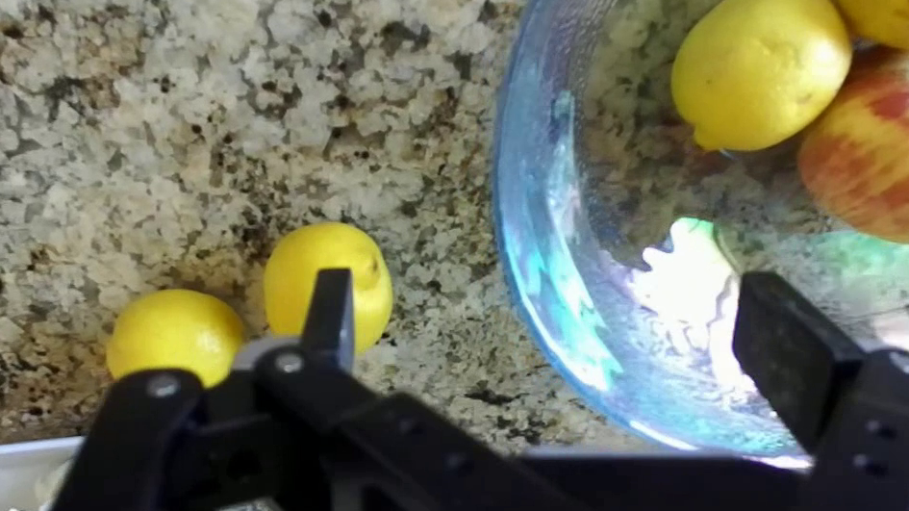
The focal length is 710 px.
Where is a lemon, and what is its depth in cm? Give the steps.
Pixel: (764, 57)
Endpoints: (722, 2), (799, 130)
Size in pixels = √((799 − 722)² + (130 − 2)²) = 149 px
Physical size ≈ 5.8 cm
Distance from the camera = focal length × physical size / size in pixels = 710 × 5.8 / 149 = 27.6 cm
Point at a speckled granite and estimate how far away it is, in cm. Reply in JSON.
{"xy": [131, 76], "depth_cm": 31.5}
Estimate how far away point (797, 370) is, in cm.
13.5
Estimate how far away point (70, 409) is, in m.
0.405
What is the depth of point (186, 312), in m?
0.332
